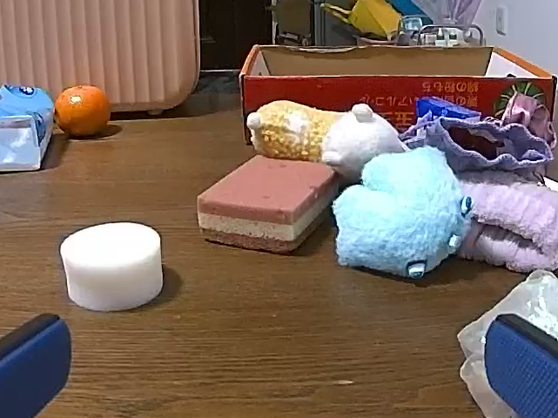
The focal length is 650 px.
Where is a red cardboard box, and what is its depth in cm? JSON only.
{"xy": [386, 79], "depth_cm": 64.3}
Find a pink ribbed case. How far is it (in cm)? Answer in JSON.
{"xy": [57, 4], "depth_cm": 73.1}
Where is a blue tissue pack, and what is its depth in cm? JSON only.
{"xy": [0, 131], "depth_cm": 58.4}
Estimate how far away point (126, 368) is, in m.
0.31
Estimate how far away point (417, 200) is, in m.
0.39
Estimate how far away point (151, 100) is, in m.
0.78
